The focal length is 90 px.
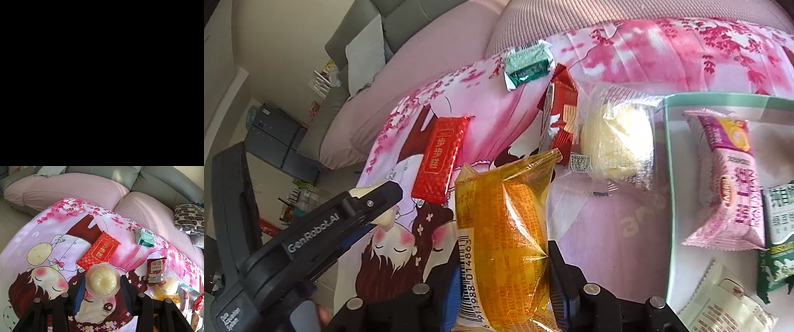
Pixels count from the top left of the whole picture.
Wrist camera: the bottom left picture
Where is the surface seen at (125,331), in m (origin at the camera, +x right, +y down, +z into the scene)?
(0.051, 0.173, 0.139)

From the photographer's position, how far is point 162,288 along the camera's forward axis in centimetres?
17.7

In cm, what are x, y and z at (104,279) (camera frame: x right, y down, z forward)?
(0.3, 3.3, 9.9)

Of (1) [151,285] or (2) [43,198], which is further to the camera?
(2) [43,198]

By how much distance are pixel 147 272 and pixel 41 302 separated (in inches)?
9.73

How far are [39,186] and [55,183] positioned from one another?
13.4 centimetres

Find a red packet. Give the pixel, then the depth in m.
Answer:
(99, 250), 0.220 m

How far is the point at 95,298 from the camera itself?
0.575 ft

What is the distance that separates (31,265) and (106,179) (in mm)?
841

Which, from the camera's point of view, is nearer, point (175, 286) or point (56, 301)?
point (56, 301)

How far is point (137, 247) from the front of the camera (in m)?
0.274

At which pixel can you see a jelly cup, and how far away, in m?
(102, 280), 0.099 m

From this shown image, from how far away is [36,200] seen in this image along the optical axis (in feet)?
1.559

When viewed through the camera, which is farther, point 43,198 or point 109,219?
point 43,198

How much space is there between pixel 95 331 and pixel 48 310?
13.7cm

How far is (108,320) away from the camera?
15.1 centimetres

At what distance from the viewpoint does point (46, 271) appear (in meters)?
0.172

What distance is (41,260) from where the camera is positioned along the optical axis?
0.588 feet

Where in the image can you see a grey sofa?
[102, 167]

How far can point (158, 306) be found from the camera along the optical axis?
59 mm
